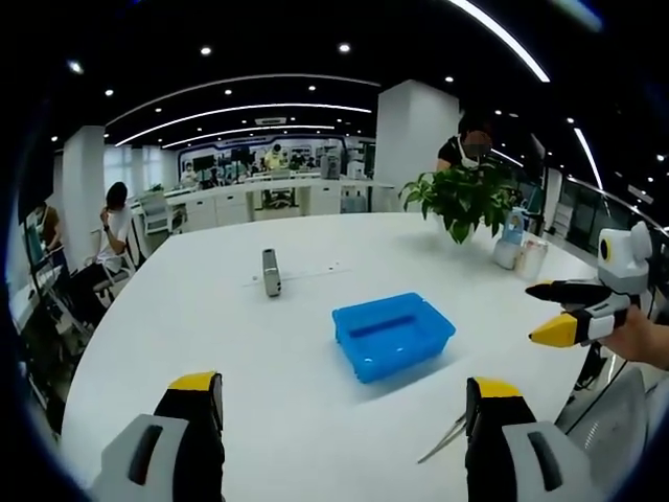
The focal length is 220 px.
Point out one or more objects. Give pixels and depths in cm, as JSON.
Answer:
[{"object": "tweezers", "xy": [444, 439], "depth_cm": 19.3}]

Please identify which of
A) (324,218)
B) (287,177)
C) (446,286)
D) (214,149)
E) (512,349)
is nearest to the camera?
(512,349)

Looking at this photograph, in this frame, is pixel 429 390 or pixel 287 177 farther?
pixel 287 177

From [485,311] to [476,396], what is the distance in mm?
441

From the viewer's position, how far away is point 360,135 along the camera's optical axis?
16.279 ft

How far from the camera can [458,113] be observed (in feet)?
7.266

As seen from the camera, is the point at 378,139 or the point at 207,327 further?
the point at 378,139

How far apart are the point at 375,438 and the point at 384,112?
377.1 cm

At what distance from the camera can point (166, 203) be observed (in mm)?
1790

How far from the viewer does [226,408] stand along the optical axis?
0.721 feet

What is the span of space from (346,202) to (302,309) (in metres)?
3.188

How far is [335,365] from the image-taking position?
0.309 metres

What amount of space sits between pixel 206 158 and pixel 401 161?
412.7 centimetres

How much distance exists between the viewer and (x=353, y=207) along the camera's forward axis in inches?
137.13

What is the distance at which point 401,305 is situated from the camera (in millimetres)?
393

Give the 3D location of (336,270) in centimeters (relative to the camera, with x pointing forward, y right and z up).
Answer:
(57.3, -2.6, 0.0)

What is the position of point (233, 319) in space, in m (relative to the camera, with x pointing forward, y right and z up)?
(0.381, -0.219, -0.095)

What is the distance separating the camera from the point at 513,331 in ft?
1.187
